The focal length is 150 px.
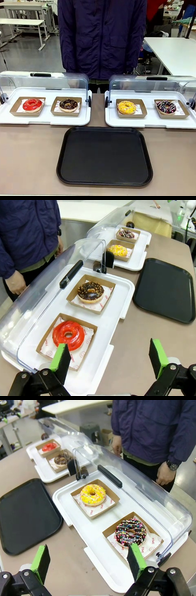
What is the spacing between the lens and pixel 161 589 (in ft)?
0.305

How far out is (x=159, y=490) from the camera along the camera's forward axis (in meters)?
0.350

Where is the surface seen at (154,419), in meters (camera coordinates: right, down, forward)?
(0.229, -0.318, 0.512)

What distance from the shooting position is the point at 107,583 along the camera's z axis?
1.156 ft

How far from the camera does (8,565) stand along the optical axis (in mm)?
412

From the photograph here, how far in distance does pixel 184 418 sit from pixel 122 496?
1.302 feet

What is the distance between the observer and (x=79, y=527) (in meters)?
0.488

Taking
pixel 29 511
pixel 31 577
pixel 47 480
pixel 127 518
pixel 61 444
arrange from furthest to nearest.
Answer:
pixel 61 444 → pixel 47 480 → pixel 29 511 → pixel 127 518 → pixel 31 577

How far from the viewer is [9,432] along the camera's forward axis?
9.077 feet

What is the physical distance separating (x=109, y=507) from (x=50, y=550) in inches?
9.75

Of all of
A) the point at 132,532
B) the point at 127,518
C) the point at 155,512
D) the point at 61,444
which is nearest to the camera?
the point at 155,512

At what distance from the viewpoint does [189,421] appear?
424 millimetres

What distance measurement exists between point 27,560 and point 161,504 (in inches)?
17.65

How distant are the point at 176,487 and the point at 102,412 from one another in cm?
176.6

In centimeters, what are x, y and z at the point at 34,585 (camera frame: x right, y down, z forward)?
(-4.3, 5.9, 8.1)

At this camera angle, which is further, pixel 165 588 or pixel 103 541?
pixel 103 541

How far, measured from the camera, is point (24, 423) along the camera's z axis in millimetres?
3128

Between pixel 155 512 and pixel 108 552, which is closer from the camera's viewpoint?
pixel 155 512

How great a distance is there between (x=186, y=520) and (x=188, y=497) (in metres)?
1.566

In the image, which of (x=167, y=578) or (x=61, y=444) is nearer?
(x=167, y=578)

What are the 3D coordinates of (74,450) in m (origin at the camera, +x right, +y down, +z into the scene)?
(-0.082, -0.166, 0.497)

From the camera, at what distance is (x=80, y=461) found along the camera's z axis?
1.946 ft

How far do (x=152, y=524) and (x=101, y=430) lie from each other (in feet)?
7.524
